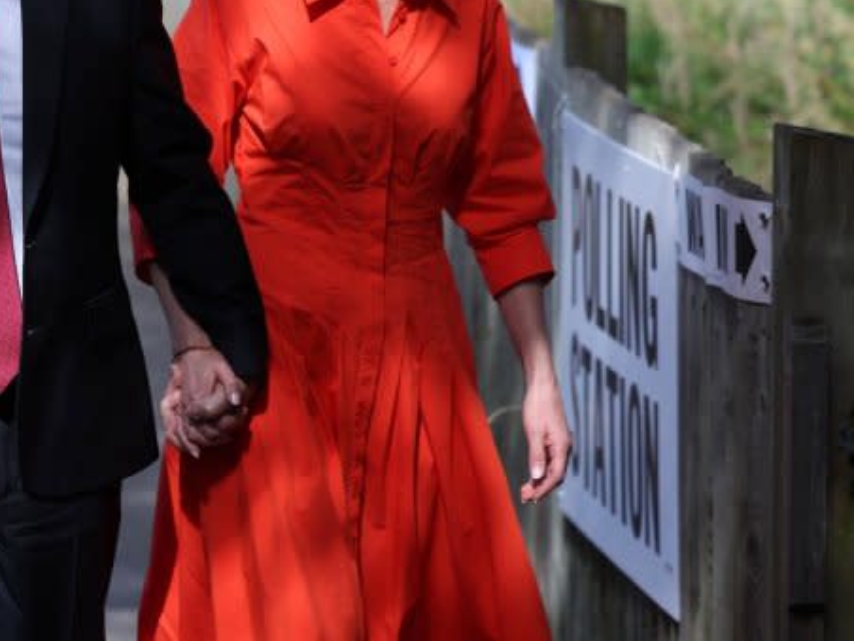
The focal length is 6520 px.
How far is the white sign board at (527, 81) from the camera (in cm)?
1397.7
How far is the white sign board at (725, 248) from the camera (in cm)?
996.9
